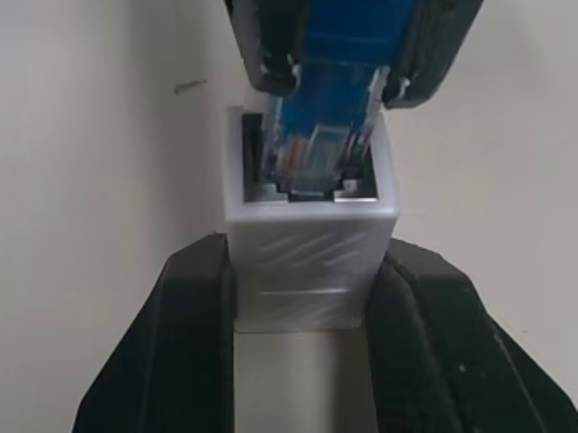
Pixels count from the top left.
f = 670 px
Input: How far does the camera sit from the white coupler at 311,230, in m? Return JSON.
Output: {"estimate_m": 0.080}
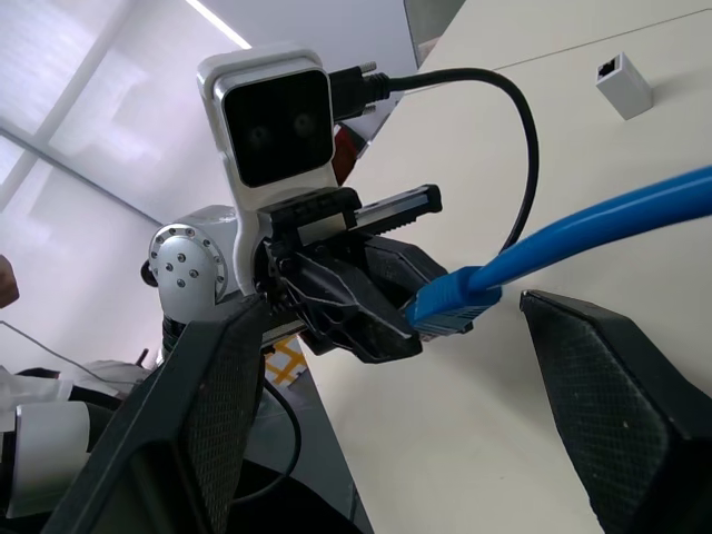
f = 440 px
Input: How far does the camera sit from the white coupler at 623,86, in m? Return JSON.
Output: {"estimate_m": 0.256}
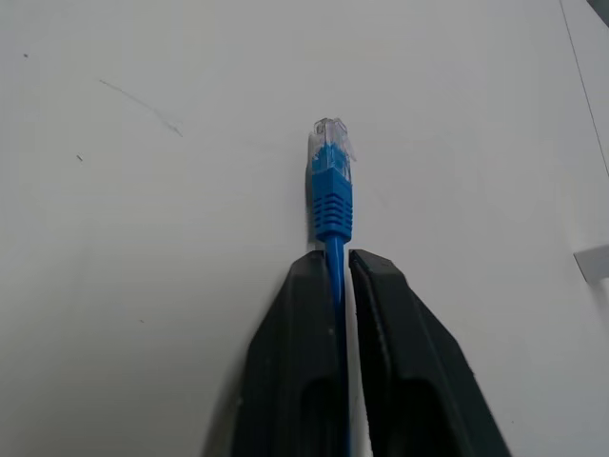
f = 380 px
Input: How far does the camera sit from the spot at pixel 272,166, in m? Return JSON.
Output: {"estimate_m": 0.109}
